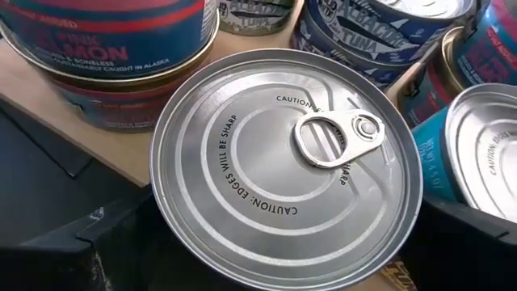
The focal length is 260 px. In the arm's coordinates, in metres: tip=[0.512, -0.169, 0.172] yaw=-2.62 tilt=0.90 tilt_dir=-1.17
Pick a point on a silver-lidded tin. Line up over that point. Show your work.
Silver-lidded tin: pixel (283, 170)
Where the gripper would land: (283, 190)
Offset right in the picture ≈ -0.007 m
Offset up in the picture ≈ -0.005 m (as if seen from straight overhead; perspective puts the point's pixel above the landing spot)
Picture right, in the arm's axes = (cos(yaw), sin(yaw)) = (cos(-2.62), sin(-2.62)) = (-0.867, -0.498)
Picture up, in the arm's axes = (-sin(yaw), cos(yaw)) = (0.498, -0.867)
Move = offset right × picture right + offset up × picture up = -0.007 × (-0.867, -0.498) + (-0.005) × (0.498, -0.867) = (0.004, 0.008) m
Goal = tip + move = (0.512, -0.169) + (0.004, 0.008) = (0.516, -0.161) m
Length of the move = √(0.004² + 0.008²) = 0.009 m
Already lined up (within 0.02 m)? 0.009 < 0.02, so yes
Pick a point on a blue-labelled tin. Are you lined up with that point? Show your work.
Blue-labelled tin: pixel (485, 153)
Where the gripper would land: (283, 190)
Offset right in the picture ≈ 0.068 m
Offset up in the picture ≈ 0.007 m
Picture right, in the arm's axes = (cos(yaw), sin(yaw)) = (cos(-2.62), sin(-2.62)) = (-0.867, -0.498)
Picture up, in the arm's axes = (-sin(yaw), cos(yaw)) = (0.498, -0.867)
Move = offset right × picture right + offset up × picture up = 0.068 × (-0.867, -0.498) + 0.007 × (0.498, -0.867) = (-0.055, -0.040) m
Goal = tip + move = (0.512, -0.169) + (-0.055, -0.040) = (0.457, -0.209) m
Length of the move = √((-0.055)² + (-0.040)²) = 0.068 m
Lined up (within 0.02 m)? 0.068 ≥ 0.02, so no
